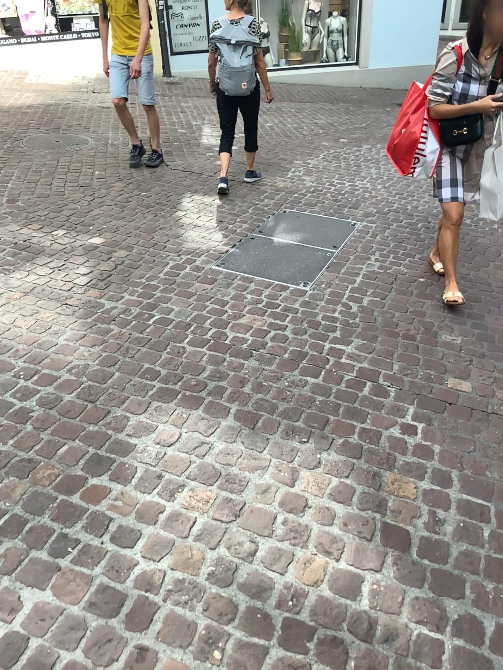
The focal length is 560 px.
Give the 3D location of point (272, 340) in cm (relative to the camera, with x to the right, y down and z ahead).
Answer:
(11, 6, 272)

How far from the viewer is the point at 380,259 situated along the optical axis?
3666 millimetres

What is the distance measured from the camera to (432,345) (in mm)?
2744

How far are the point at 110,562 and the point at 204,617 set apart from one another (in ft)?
1.07

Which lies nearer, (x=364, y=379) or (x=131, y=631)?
(x=131, y=631)

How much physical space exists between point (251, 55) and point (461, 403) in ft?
10.6

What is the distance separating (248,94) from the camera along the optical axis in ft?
14.6

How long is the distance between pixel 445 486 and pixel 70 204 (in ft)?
11.2

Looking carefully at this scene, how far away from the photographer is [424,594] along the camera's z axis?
1.58 meters

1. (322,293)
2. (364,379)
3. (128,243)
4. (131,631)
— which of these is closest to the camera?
(131,631)

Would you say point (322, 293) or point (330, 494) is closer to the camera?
point (330, 494)

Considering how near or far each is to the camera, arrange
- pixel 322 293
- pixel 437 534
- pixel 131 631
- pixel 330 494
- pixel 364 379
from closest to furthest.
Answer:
pixel 131 631, pixel 437 534, pixel 330 494, pixel 364 379, pixel 322 293

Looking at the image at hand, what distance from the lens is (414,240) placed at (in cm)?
397

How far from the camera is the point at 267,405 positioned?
2.29 metres

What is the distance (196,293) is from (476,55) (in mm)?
1878

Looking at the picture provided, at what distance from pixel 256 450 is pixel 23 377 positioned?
1058 millimetres

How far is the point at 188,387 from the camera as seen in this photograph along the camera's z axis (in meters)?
2.36

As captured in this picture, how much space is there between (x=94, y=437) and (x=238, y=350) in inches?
32.3

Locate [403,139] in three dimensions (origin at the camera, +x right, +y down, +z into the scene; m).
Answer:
(0.84, -1.04, 3.06)

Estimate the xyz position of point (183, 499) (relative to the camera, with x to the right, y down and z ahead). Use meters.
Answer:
(-0.22, 0.57, 1.83)

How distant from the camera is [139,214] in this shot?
13.5ft

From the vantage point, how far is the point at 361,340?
2.77 meters

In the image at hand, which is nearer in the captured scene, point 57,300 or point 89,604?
point 89,604
